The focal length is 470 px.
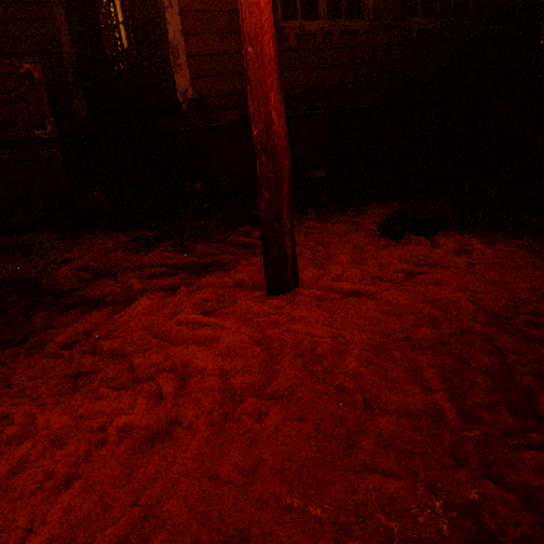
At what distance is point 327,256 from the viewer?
3.50 m

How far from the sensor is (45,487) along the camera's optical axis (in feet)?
5.08

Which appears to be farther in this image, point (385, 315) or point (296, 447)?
point (385, 315)

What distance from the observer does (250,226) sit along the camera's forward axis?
4.41 meters

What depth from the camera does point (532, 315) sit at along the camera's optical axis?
234cm

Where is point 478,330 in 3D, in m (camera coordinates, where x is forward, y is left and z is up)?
(2.22, -0.97, -0.28)

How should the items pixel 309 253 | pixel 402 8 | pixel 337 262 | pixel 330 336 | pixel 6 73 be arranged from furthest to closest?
pixel 402 8 → pixel 6 73 → pixel 309 253 → pixel 337 262 → pixel 330 336

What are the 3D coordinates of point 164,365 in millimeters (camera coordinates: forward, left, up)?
(2211, 501, -441)

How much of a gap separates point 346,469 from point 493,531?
434 mm

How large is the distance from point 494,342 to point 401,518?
108cm

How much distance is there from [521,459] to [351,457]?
52 centimetres

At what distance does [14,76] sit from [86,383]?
172 inches

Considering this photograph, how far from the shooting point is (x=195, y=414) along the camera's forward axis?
1.81 metres

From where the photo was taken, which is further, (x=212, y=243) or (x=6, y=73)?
(x=6, y=73)

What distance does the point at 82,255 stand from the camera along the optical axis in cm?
414

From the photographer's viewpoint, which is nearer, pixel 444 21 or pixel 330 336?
pixel 330 336

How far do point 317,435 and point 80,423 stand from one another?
3.08ft

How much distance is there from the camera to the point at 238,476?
1.52 m

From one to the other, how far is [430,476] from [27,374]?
1849mm

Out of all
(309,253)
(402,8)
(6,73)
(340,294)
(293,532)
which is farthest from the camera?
(402,8)

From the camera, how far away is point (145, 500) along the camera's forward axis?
146cm

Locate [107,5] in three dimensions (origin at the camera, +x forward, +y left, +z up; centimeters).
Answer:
(681, 236, 382)

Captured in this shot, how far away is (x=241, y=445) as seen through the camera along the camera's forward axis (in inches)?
65.3
